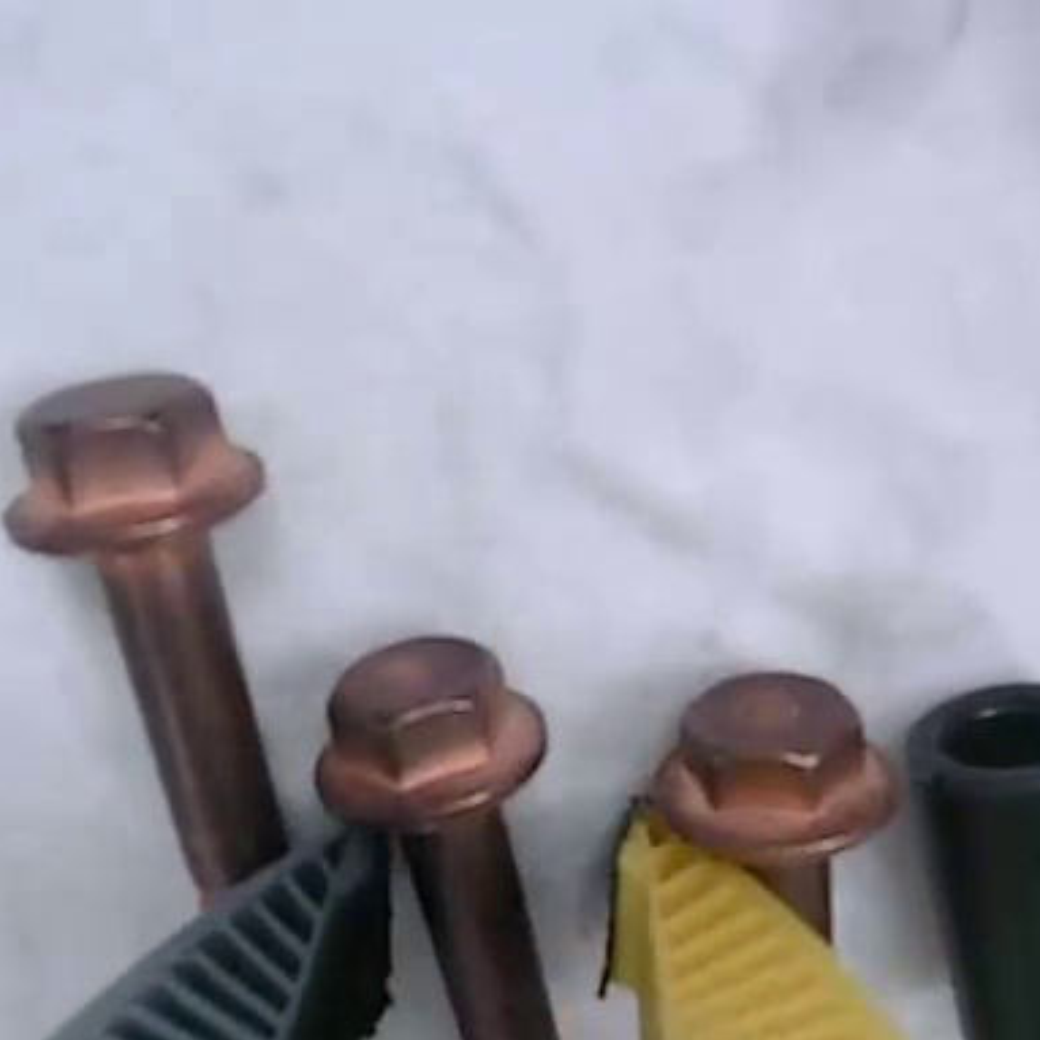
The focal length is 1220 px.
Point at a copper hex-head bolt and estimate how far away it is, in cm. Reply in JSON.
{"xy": [775, 780], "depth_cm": 9.9}
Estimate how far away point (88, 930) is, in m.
0.134
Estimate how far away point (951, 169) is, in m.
0.100
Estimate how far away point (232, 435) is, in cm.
11.1
